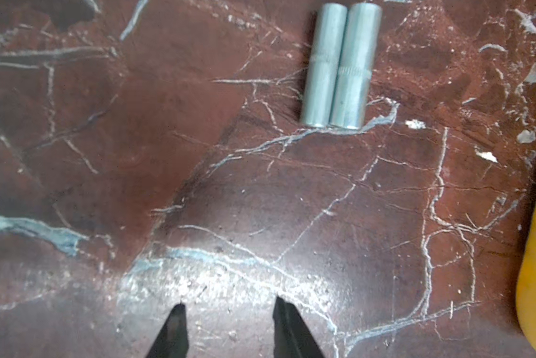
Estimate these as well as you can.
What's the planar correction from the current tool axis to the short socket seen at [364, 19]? 5.3 cm right, 6.9 cm up
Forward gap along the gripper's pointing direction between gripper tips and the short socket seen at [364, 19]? 7.2 cm
